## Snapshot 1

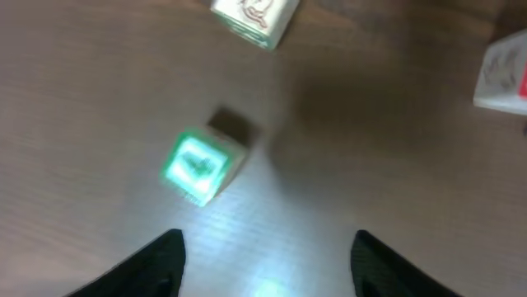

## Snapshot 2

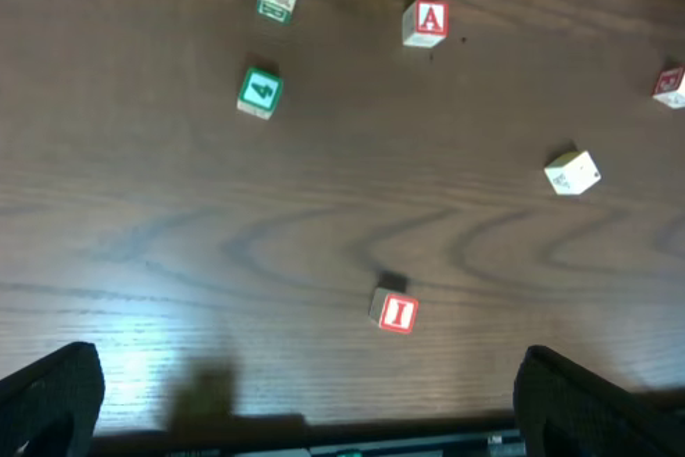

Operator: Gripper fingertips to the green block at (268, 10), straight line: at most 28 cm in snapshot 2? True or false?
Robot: False
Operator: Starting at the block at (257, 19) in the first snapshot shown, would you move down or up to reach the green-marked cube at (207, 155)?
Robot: Down
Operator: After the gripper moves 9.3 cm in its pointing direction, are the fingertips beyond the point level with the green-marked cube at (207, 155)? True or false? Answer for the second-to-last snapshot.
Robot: True
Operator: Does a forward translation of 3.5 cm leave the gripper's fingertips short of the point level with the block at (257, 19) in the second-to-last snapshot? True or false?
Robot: True
